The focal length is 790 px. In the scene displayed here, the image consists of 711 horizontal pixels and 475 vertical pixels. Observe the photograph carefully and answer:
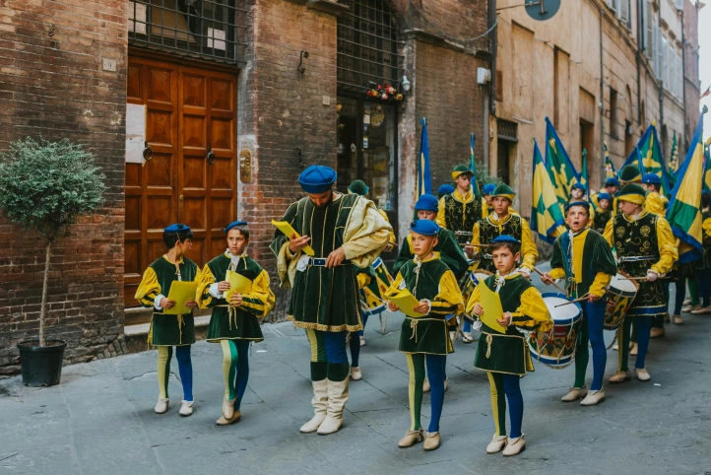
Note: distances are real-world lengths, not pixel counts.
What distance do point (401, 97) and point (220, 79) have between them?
13.0ft

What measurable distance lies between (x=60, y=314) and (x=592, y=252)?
5.22m

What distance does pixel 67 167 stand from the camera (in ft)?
24.6

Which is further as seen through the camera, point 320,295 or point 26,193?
point 26,193

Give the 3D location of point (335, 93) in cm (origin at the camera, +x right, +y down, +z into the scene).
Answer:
(-29, -210, 1158)

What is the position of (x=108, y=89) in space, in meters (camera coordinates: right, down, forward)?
(-2.62, -1.57, 8.45)

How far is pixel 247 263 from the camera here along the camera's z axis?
6.35 meters

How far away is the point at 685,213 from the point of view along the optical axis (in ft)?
29.3

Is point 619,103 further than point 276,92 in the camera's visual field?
Yes

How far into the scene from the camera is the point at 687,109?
46.0 metres

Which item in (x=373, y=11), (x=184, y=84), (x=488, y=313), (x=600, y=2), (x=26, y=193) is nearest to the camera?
(x=488, y=313)

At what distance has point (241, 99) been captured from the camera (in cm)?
1041

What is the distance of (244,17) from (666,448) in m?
7.44

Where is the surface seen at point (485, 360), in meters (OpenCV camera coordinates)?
(0.90, 0.84, 5.45)

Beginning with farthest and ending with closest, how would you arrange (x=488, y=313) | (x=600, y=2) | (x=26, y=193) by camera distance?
(x=600, y=2)
(x=26, y=193)
(x=488, y=313)

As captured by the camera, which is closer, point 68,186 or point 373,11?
point 68,186

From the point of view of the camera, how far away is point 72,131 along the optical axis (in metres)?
8.16

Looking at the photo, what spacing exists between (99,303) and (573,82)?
17.0m

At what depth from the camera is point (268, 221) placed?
1064 cm

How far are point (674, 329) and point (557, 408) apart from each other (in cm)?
438

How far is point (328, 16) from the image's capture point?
11391mm

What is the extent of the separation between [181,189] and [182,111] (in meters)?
0.95

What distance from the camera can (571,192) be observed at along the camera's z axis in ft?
37.7
